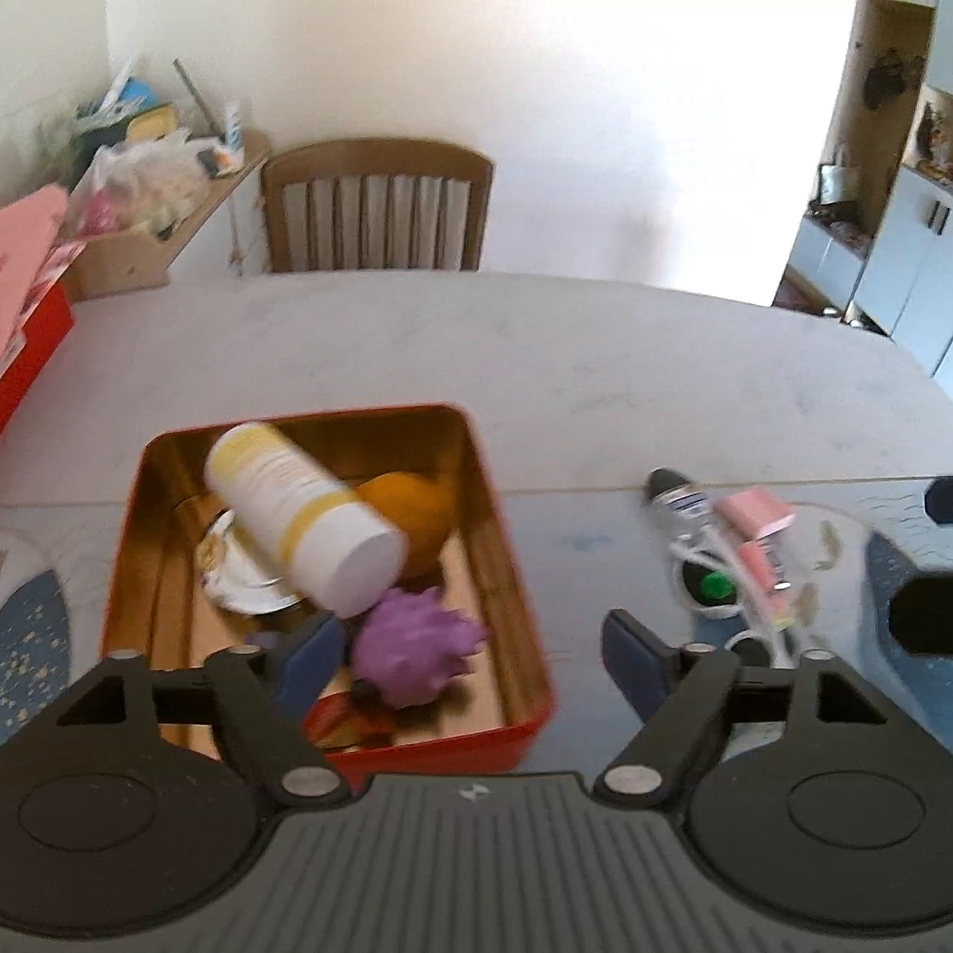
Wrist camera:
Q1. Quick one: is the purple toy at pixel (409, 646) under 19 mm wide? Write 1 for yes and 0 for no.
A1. 0

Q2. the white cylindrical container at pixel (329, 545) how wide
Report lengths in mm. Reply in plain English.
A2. The physical width of the white cylindrical container at pixel (329, 545) comes out to 45 mm.

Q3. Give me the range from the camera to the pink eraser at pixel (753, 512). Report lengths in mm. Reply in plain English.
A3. The pink eraser at pixel (753, 512) lies at roughly 332 mm from the camera.

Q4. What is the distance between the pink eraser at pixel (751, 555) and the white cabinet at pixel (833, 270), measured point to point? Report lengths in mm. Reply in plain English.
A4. In the real scene, the pink eraser at pixel (751, 555) and the white cabinet at pixel (833, 270) are separated by 2826 mm, point to point.

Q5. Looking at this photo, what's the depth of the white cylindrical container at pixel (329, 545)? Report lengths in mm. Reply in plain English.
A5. The white cylindrical container at pixel (329, 545) has a depth from the camera of 208 mm.

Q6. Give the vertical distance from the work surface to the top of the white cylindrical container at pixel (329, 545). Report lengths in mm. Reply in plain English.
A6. The top of the white cylindrical container at pixel (329, 545) is 83 mm above the work surface.

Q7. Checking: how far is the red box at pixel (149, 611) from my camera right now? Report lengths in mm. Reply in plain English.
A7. The camera sees the red box at pixel (149, 611) at a depth of 244 mm.

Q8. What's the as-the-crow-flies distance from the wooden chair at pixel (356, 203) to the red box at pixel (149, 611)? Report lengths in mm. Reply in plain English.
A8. Measured in 3D, the distance from the wooden chair at pixel (356, 203) to the red box at pixel (149, 611) is 982 mm.

